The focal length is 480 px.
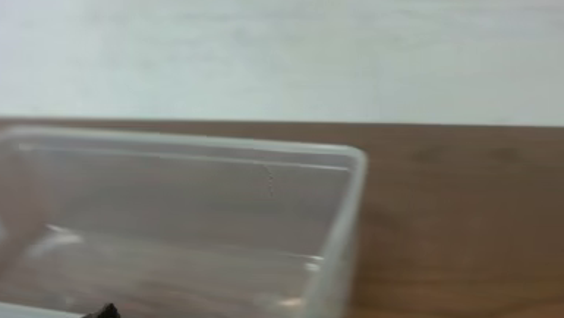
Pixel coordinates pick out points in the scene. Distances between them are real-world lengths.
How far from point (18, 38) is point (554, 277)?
0.699 m

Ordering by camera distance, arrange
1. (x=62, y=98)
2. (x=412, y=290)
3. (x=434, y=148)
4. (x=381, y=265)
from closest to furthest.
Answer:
(x=412, y=290) < (x=381, y=265) < (x=434, y=148) < (x=62, y=98)

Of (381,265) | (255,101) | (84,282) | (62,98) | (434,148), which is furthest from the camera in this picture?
(62,98)

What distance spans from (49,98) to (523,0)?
0.633 meters

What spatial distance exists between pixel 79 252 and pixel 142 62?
29.7cm

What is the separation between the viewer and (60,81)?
696 millimetres

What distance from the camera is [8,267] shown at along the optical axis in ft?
1.400

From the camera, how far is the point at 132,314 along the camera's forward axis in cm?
35.8

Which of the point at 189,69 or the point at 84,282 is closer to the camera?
the point at 84,282

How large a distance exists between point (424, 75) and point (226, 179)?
30.6 centimetres

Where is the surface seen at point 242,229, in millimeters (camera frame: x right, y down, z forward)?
(-30, 57, 390)

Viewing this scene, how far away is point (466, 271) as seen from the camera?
35.3 centimetres

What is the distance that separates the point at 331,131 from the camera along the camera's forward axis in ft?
2.001

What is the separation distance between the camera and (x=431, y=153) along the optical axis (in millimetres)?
531

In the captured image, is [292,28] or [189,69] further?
[189,69]

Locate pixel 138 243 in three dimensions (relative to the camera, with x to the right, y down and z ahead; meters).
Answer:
(-0.124, 0.075, 0.434)

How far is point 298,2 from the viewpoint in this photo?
553mm

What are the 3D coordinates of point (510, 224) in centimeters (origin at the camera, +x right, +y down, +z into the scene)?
(20.3, 5.8, 39.9)

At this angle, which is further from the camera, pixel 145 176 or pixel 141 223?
pixel 141 223

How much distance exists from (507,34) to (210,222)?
1.249ft

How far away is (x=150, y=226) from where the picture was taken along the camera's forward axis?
41.6cm

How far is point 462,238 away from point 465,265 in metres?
0.036

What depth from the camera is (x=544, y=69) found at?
51.6 centimetres
